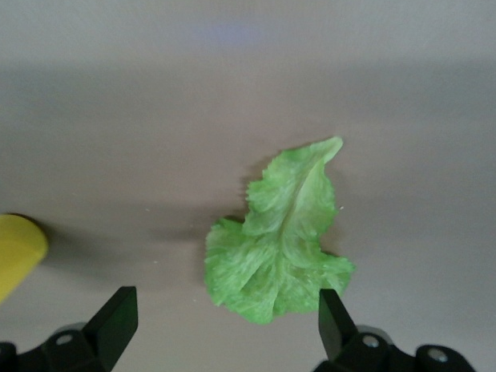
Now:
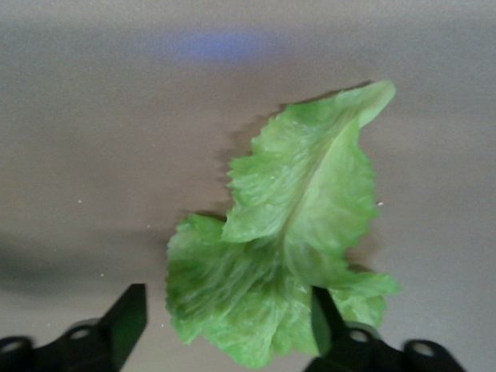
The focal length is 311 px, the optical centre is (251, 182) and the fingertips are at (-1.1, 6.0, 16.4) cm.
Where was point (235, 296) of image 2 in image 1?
[249, 273]
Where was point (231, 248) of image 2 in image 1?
[247, 240]
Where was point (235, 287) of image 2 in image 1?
[249, 267]
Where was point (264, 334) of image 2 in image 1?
[270, 299]
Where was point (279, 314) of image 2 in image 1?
[278, 285]
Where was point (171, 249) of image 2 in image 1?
[208, 241]
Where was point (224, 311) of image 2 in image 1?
[241, 284]
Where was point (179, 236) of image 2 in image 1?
[213, 233]
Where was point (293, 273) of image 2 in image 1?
[288, 258]
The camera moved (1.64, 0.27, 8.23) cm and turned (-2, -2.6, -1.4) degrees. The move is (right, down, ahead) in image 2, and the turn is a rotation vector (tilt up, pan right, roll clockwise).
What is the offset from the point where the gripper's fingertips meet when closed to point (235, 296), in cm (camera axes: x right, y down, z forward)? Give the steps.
Same point in image 1: (249, 273)
Lens distortion: small
With the camera's turn undone = (249, 273) rotated by (2, 2.6, 1.4) degrees = (261, 261)
Disparity in y = 261 − 296 = -35 px
Pixels from centre = 261 − 182 = 79 px
Depth = (focal length × move down − pixels from centre × move ahead) / disparity = (311 × 0.27 − 79 × 8.23) / (-35) = (83.97 − 650.17) / (-35) = -566.2 / (-35) = 16.2 cm
Right of the camera = (x − centre x) × depth / focal length = (235 − 251) × 16.2 / 311 = -0.8 cm
Down from the camera = (y − centre y) × depth / focal length = (296 − 182) × 16.2 / 311 = 5.9 cm
From the fingertips = (right, down, depth) − fingertips = (-0.8, 5.9, 16.2) − (-1.1, 6.0, 16.4) = (0.3, -0.1, -0.2) cm
Would closing now pinch that exact spot? yes
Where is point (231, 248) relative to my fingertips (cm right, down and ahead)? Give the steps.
Same point in image 1: (247, 240)
Lens distortion: small
With the camera's turn undone = (247, 240) rotated by (2, 2.6, 1.4) degrees = (260, 229)
Disparity in x = 260 − 231 = 29 px
Pixels from centre = 260 − 251 = 9 px
Depth = (focal length × move right − pixels from centre × move ahead) / disparity = (311 × 1.64 − 9 × 8.23) / 29 = (510.04 − 74.07) / 29 = 435.97 / 29 = 15.0 cm
Right of the camera = (x − centre x) × depth / focal length = (231 − 251) × 15.0 / 311 = -1.0 cm
Down from the camera = (y − centre y) × depth / focal length = (248 − 182) × 15.0 / 311 = 3.2 cm
From the fingertips = (right, down, depth) − fingertips = (-1.0, 3.2, 15.0) − (-1.1, 6.0, 16.4) = (0.1, -2.8, -1.4) cm
Would closing now pinch that exact spot? no
